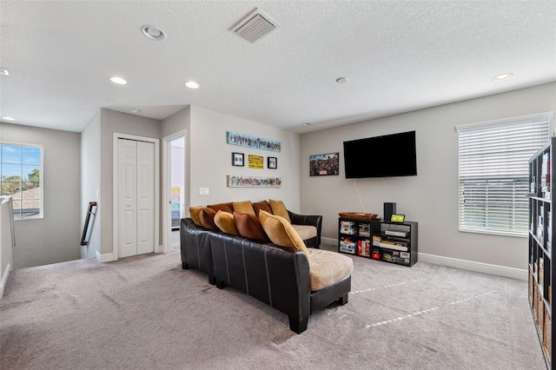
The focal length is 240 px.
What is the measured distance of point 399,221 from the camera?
3.92 metres

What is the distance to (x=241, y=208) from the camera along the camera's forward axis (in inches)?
165

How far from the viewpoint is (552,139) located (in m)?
1.54

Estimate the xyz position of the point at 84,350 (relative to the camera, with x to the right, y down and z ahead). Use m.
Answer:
(-1.41, 1.20, 1.78)

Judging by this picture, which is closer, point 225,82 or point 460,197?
point 225,82

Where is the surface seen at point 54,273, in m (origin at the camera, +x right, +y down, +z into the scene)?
(-3.10, 1.22, 3.38)

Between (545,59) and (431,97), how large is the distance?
3.81 ft

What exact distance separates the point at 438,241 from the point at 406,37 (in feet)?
10.2

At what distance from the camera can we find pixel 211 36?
2.13 m

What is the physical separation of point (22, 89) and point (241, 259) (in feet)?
11.8

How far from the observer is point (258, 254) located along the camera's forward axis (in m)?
2.24

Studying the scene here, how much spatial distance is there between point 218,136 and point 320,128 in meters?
2.29

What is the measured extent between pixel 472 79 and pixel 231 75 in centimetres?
287

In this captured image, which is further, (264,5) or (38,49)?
(38,49)

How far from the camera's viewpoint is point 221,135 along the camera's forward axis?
4305mm

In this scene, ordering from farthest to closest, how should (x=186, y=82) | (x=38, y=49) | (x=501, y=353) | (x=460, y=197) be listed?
(x=460, y=197) → (x=186, y=82) → (x=38, y=49) → (x=501, y=353)

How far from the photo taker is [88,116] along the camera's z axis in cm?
445

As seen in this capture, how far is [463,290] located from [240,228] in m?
2.66

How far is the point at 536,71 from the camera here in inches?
107

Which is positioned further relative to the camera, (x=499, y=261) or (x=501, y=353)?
(x=499, y=261)

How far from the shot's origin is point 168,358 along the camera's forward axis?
5.54ft

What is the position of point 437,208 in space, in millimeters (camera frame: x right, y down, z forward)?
(2534, 366, 3881)

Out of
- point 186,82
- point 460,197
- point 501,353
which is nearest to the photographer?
point 501,353
